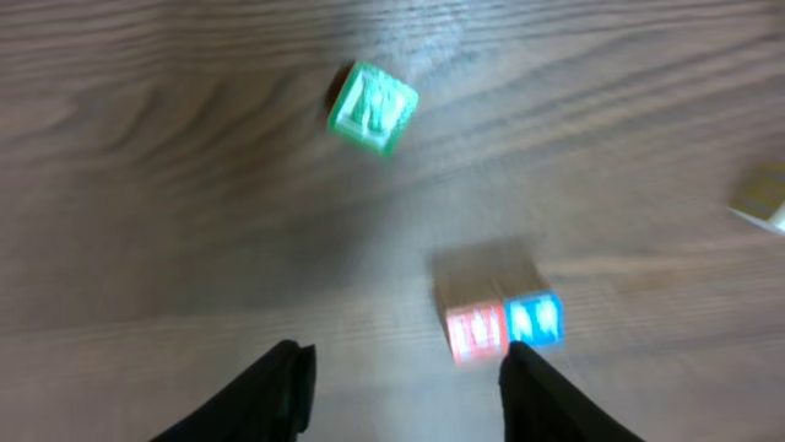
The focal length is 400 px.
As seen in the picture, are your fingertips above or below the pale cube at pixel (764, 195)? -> Below.
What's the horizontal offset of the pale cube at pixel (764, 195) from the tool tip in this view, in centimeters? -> Right by 20.2 cm.
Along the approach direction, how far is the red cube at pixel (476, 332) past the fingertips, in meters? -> Approx. 0.088 m.
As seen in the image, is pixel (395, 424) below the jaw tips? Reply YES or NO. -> YES.
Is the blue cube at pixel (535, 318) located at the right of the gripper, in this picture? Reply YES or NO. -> YES.
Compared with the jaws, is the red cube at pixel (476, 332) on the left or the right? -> Right.
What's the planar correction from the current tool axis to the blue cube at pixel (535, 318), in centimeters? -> Right by 7.4 cm; down by 6.3 cm.
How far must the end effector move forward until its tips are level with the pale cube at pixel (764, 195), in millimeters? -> Approx. 129 mm.
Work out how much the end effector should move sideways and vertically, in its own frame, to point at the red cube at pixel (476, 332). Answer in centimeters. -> Right by 4.3 cm; down by 6.8 cm.
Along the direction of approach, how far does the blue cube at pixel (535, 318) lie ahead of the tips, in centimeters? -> Approx. 9.2 cm.
